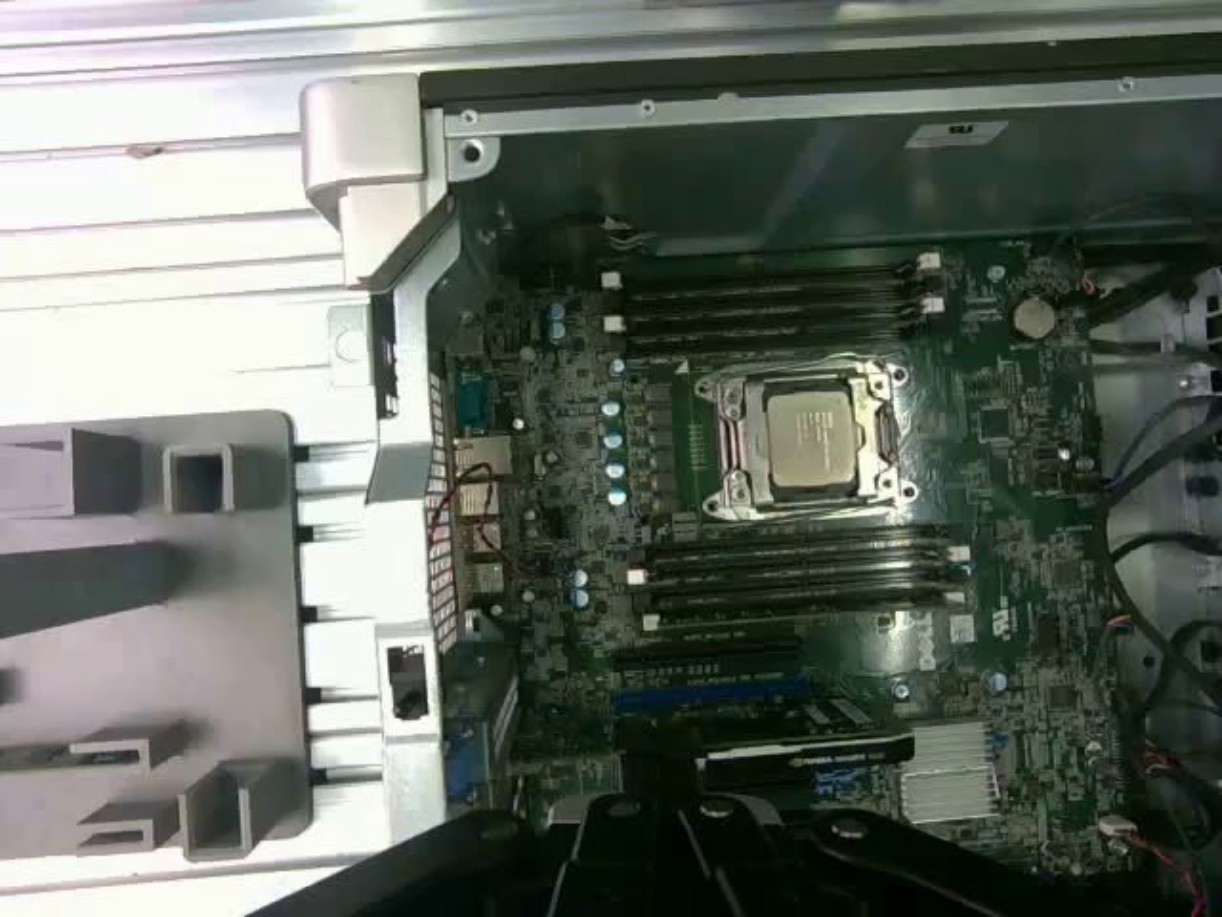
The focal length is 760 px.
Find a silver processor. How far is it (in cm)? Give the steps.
Pixel: (802, 436)
Edge pixels: (812, 392), (812, 488)
Size in the image = 488 − 392 = 96 px
True size ≈ 4.4 cm
Distance from the camera = focal length × true size ÷ size in the image = 760 × 4.4 ÷ 96 = 34.8 cm
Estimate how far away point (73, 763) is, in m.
0.339
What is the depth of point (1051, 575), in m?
0.359
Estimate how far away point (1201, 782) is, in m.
0.351
